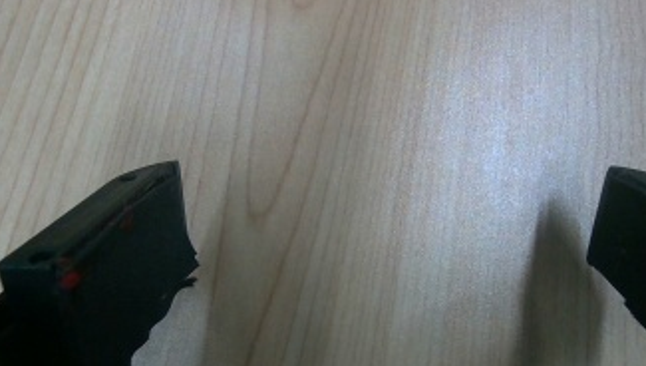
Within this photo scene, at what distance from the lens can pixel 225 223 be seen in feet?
0.345

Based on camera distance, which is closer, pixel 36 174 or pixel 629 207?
pixel 629 207

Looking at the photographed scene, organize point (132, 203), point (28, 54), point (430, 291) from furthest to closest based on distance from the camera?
point (28, 54) → point (430, 291) → point (132, 203)

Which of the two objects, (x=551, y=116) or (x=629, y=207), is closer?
(x=629, y=207)

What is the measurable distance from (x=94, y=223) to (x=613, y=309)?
106mm

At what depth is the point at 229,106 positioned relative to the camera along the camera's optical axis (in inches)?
4.43

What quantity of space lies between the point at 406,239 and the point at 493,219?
2.2 cm

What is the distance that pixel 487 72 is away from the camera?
0.360 ft

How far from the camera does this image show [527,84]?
4.27 inches

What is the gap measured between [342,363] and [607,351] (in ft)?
0.192

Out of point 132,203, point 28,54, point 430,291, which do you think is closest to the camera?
point 132,203

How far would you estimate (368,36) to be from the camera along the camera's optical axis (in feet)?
0.376

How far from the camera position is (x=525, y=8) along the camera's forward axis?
0.373 feet

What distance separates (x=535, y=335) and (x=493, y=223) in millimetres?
26

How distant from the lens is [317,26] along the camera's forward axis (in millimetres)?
116

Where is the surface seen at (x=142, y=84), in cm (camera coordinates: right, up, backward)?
(-4.8, 2.6, -11.6)

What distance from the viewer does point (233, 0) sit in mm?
120

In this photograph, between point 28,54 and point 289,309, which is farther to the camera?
point 28,54

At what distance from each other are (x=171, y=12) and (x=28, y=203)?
6.2cm

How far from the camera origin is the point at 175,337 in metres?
0.100

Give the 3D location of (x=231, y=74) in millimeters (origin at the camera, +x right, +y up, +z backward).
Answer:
(-24, 29, -115)

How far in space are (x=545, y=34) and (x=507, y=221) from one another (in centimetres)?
5.3

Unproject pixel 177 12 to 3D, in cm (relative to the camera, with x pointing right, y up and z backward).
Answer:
(-4.0, 4.7, -12.0)
